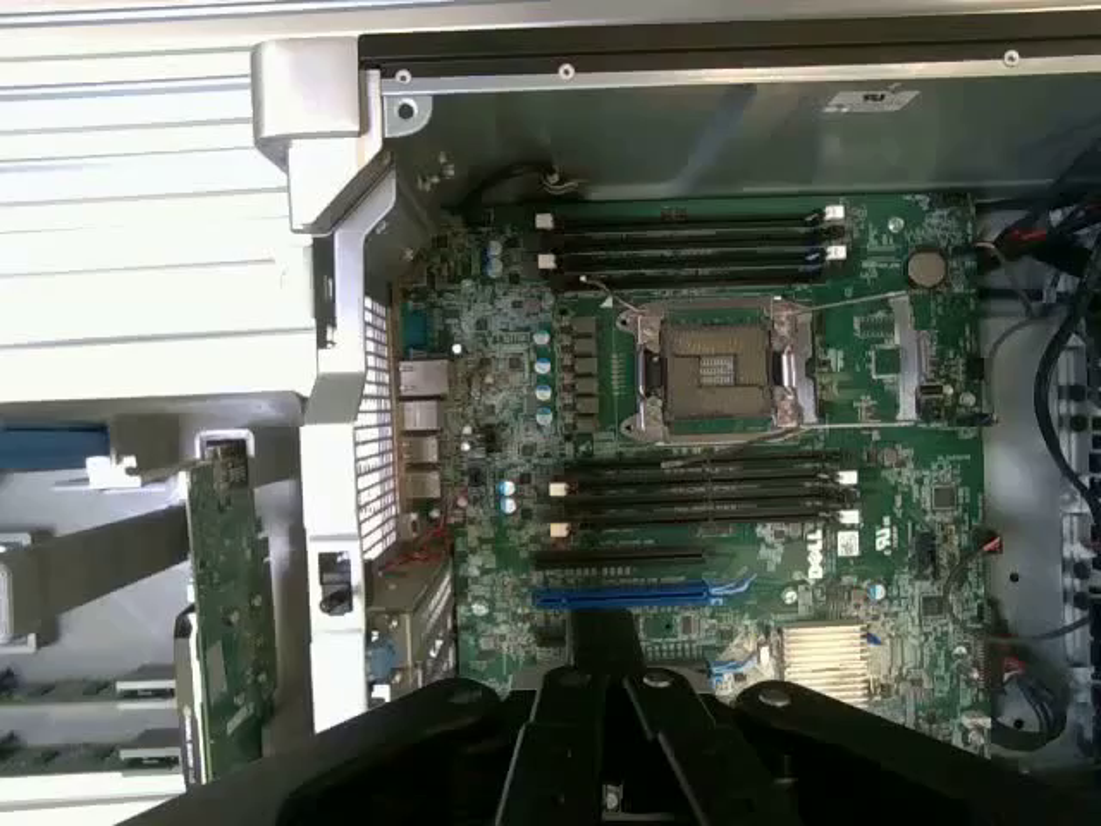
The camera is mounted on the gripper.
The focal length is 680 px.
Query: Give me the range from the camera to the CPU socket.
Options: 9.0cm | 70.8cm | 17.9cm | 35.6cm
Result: 35.6cm
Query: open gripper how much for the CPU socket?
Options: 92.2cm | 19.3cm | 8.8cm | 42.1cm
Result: 8.8cm
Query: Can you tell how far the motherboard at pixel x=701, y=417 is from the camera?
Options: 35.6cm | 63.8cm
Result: 35.6cm
